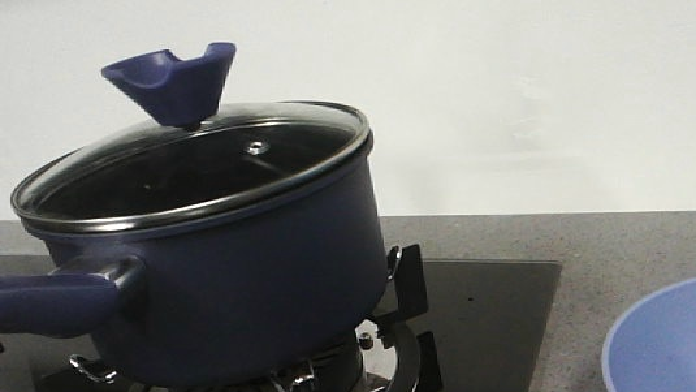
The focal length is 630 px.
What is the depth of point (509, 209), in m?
0.591
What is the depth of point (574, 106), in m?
0.534
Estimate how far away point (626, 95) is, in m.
0.521
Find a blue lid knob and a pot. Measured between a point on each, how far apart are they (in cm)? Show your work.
Blue lid knob: at (177, 90), depth ≈ 28.1 cm
Pot: at (215, 244), depth ≈ 25.4 cm
Offset across the image ≈ 7.3 cm
Depth offset = 28.1 - 25.4 = 2.7 cm
Straight-line distance = √(offset across the image² + depth offset²) = √(7.3² + 2.7²) = 7.8 cm
